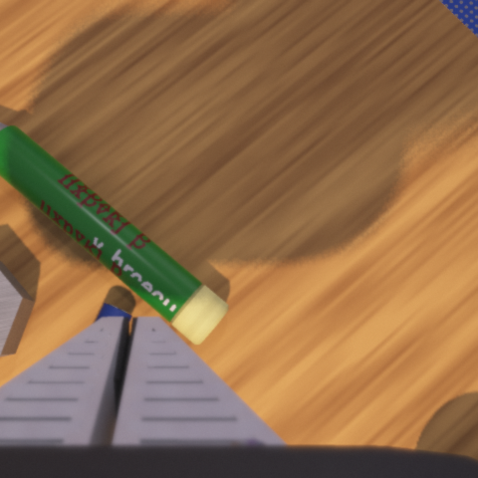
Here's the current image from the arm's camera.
What is the two-direction offset between the gripper axis and the spot at pixel 294,1?
Right 5cm, up 6cm

What is the two-direction offset between the gripper axis and the spot at pixel 303,161?
Right 5cm, up 1cm

What's the left-right separation from the fingertips to the spot at pixel 468,279?
Right 11cm

In 3D, how far are the fingertips from the marker?
7cm

How far does the TCP still need to travel forward to reach the level of the spot at pixel 294,1?
14cm

what depth is the spot at pixel 468,279 at
19cm

